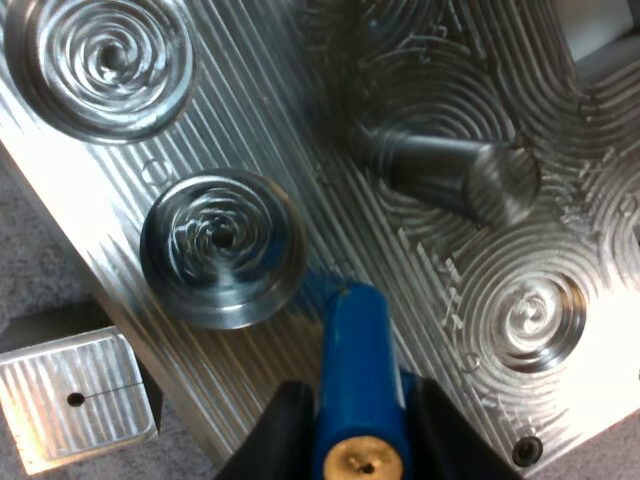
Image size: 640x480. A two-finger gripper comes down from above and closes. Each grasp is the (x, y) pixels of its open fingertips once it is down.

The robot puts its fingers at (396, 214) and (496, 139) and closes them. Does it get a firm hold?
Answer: Yes

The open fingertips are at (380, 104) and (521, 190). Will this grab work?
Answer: Yes

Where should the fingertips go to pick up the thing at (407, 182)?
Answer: [[417, 250], [466, 87]]

